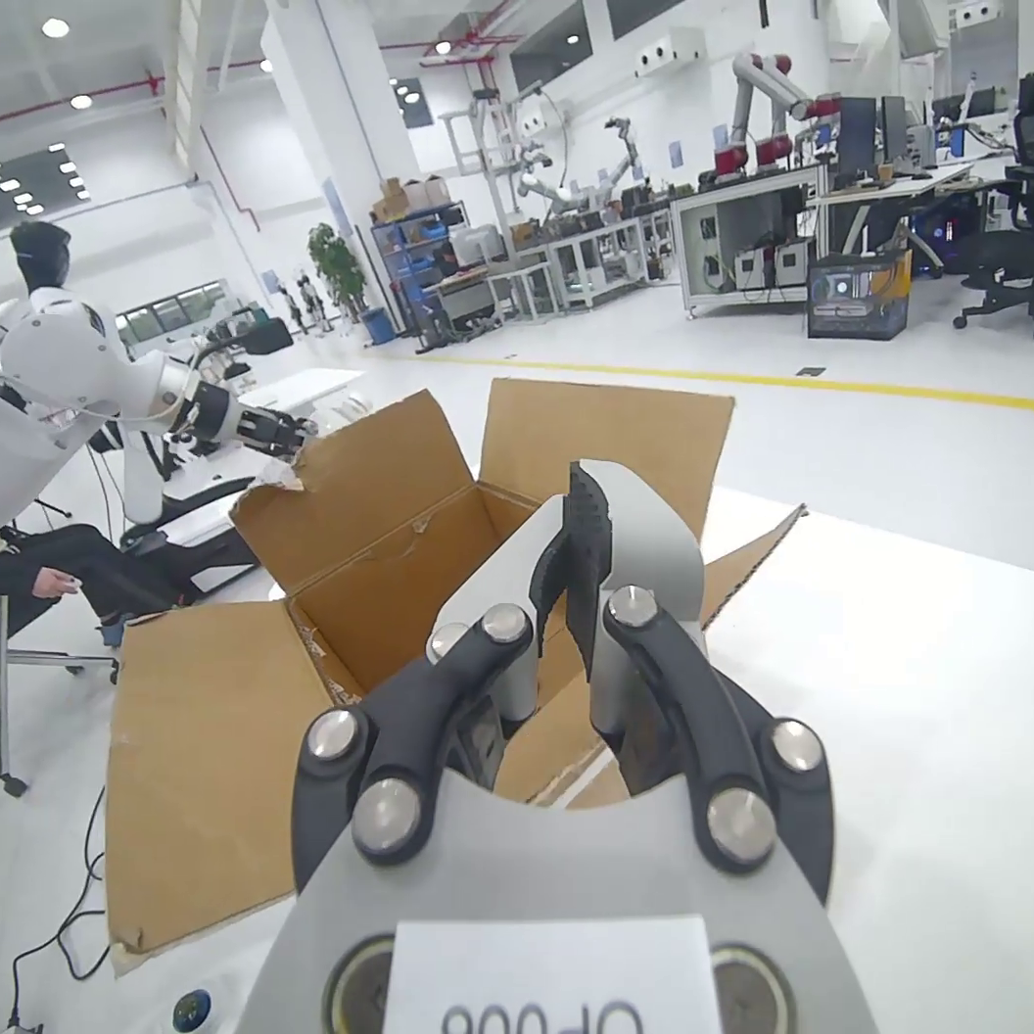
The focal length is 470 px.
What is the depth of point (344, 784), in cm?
6.5
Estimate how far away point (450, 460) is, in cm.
53.3
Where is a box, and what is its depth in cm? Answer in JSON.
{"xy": [390, 522], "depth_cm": 51.5}
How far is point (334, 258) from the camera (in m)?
5.918
